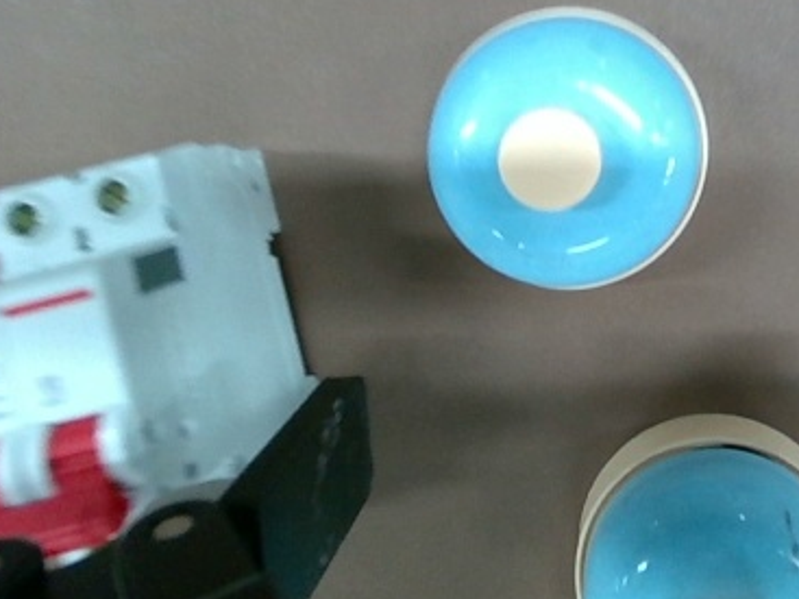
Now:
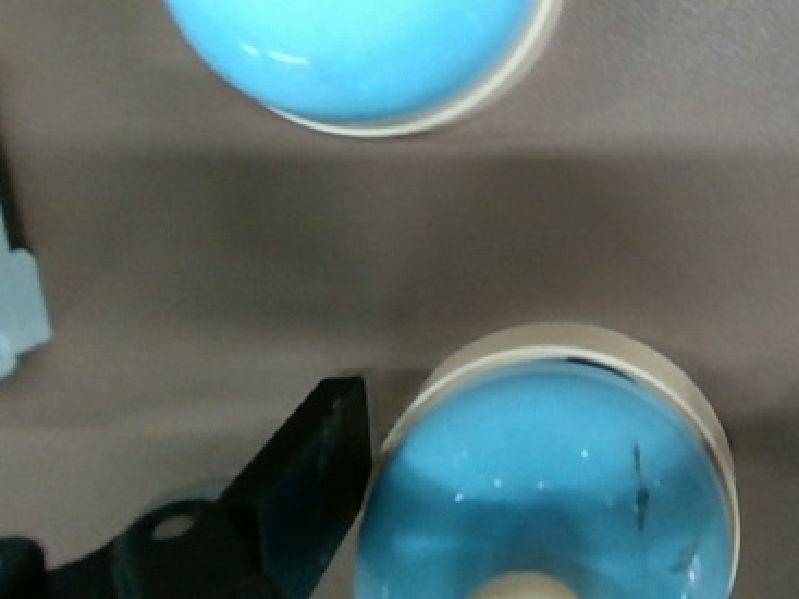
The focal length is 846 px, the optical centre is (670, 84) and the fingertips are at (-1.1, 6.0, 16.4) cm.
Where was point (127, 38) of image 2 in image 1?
[379, 215]
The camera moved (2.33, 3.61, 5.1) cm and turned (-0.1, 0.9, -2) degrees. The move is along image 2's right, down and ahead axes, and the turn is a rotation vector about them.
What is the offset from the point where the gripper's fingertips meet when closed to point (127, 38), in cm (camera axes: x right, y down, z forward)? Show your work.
Match in image 1: (379, 215)
Lens distortion: small
Without the rotation = (379, 215) rotated by (0.1, -0.9, 2) degrees = (360, 204)
Parallax in x = 360 - 127 = 233 px
Pixels from centre = 360 - 670 = -310 px
Depth = (focal length · move right - pixels from centre · move ahead) / parallax = (846 · 2.33 - (-310) · 5.1) / 233 = (1971.18 - (-1581)) / 233 = 3552.18 / 233 = 15.2 cm
Right of the camera = (x - centre x) · depth / focal length = (127 - 670) · 15.2 / 846 = -9.8 cm
Down from the camera = (y - centre y) · depth / focal length = (38 - 84) · 15.2 / 846 = -0.8 cm
From the fingertips = (right, down, depth) - fingertips = (-9.8, -0.8, 15.2) - (-1.1, 6.0, 16.4) = (-8.7, -6.8, -1.2) cm
Is that point where the fingertips would close? no
